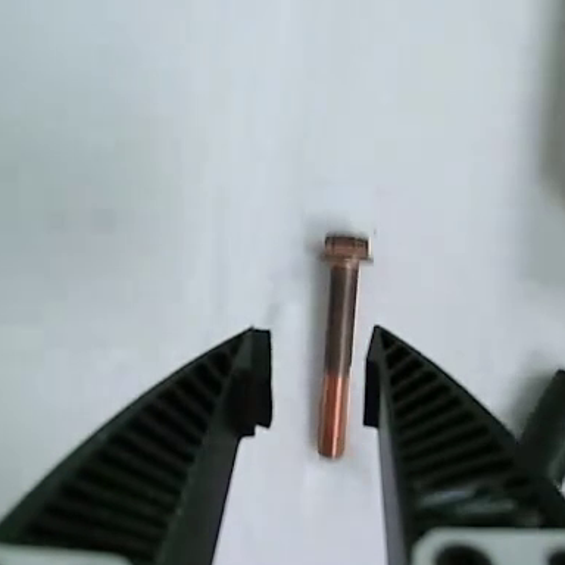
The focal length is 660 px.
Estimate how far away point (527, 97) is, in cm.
24.7
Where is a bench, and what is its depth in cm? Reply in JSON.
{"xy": [53, 124], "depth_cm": 25.0}
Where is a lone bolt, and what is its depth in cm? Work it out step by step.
Position in the image: (342, 300)
Opposite edges: (341, 455), (347, 235)
Apparent span = √((347 − 341)² + (455 − 235)²) = 220 px
True span ≈ 7.5 cm
Depth = focal length × true span / apparent span = 660 × 7.5 / 220 = 22.5 cm
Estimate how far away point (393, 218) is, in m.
0.241
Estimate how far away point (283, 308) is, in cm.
23.7
